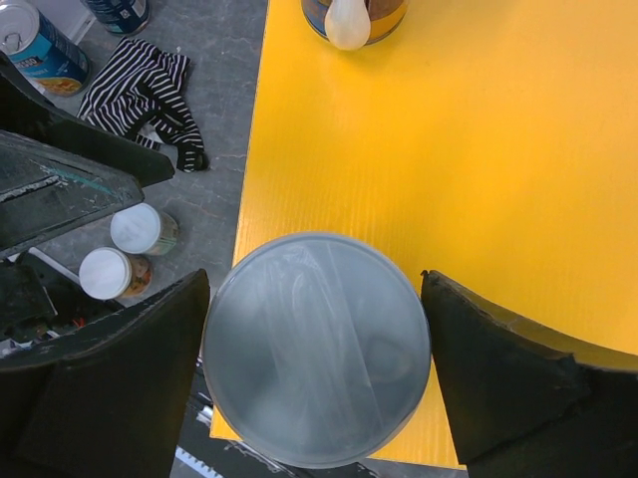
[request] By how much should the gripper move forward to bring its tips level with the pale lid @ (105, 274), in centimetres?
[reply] approximately 19.8 centimetres
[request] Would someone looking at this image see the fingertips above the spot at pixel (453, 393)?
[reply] yes
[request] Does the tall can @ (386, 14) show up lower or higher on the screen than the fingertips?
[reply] higher
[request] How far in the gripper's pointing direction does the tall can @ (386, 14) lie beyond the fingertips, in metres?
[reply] approximately 0.142 metres
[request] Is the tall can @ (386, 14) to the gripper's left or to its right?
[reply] right
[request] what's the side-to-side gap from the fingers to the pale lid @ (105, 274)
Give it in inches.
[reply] 10.7 inches to the left
